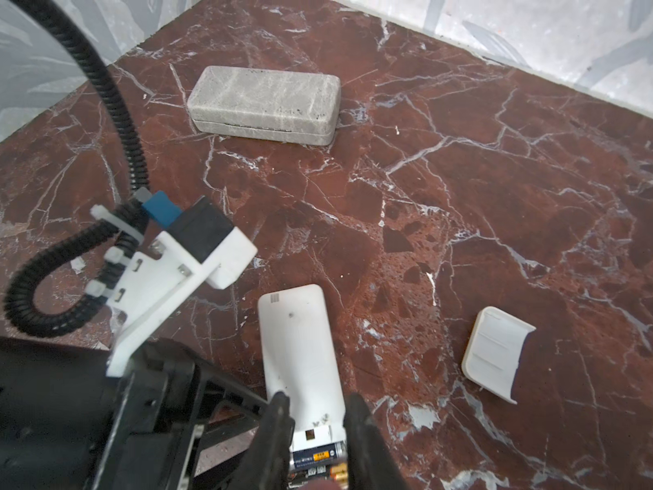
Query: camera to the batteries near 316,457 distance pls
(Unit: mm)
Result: 181 mm
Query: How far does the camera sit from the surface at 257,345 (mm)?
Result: 223 mm
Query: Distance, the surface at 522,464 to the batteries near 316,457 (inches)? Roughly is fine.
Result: 5 in
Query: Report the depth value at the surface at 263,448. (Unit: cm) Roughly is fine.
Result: 7 cm
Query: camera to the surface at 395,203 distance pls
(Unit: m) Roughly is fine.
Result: 0.27 m
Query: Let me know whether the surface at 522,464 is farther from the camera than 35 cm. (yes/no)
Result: no
